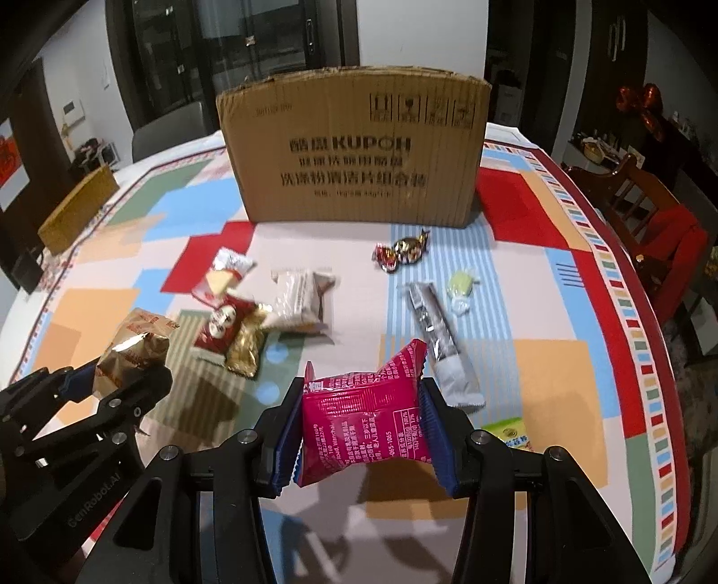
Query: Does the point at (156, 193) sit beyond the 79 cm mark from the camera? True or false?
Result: False
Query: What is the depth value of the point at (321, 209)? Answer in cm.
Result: 26.0 cm
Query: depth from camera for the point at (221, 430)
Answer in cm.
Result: 16.2 cm
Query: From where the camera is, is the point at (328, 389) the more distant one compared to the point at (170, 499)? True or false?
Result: True
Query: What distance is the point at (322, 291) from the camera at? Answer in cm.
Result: 22.7 cm
